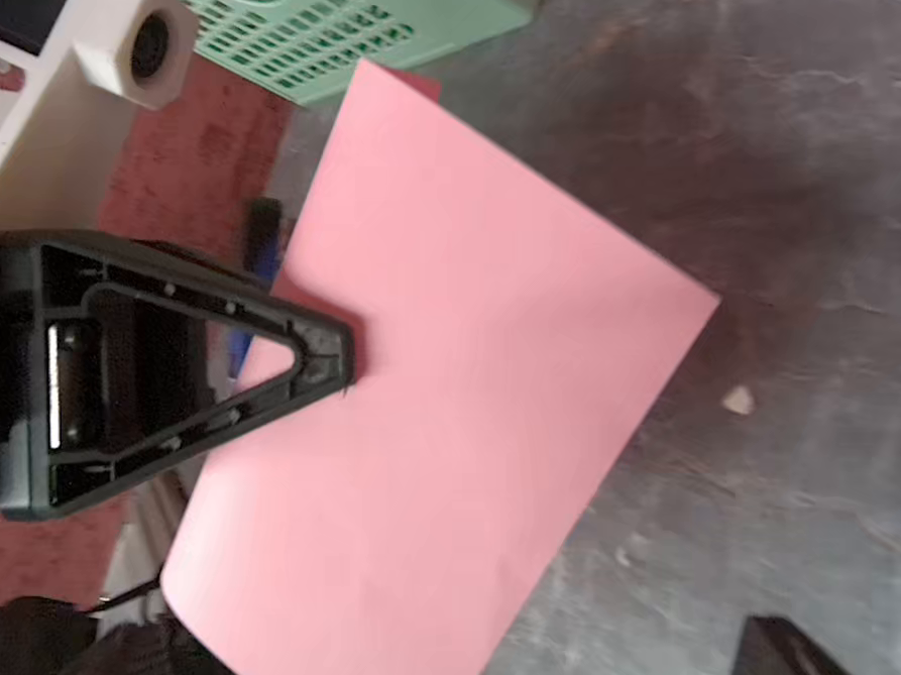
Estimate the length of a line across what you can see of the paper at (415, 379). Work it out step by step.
Physical size ≈ 15.0 cm
Edge pixels: (231, 668), (542, 180)
Size in pixels = sqrt((542 - 231)^2 + (668 - 180)^2) = 579 px
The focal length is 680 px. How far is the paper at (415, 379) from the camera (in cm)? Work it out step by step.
Depth = focal length * physical size / size in pixels = 680 * 15.0 / 579 = 17.6 cm
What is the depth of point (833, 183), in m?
0.208
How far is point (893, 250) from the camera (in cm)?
18.9
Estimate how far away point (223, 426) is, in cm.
17.6
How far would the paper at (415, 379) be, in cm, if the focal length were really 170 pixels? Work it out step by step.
Depth = focal length * physical size / size in pixels = 170 * 15.0 / 579 = 4.4 cm
